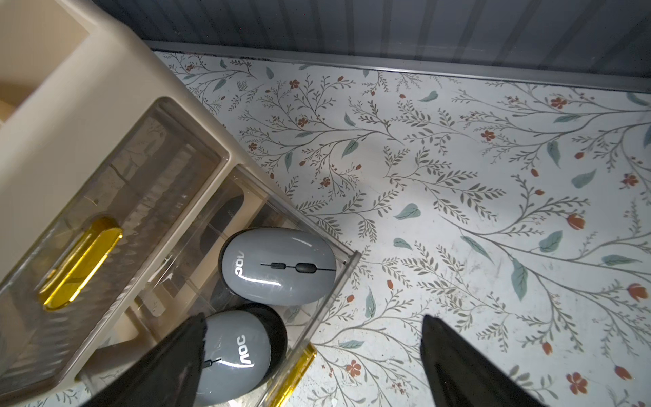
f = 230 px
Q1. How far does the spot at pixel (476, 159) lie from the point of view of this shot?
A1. ~29.5cm

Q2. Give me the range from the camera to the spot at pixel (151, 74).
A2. ~10.6cm

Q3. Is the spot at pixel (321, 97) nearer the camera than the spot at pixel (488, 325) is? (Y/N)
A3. N

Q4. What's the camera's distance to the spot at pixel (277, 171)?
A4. ~35.3cm

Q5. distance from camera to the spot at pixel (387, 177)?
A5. ~31.4cm

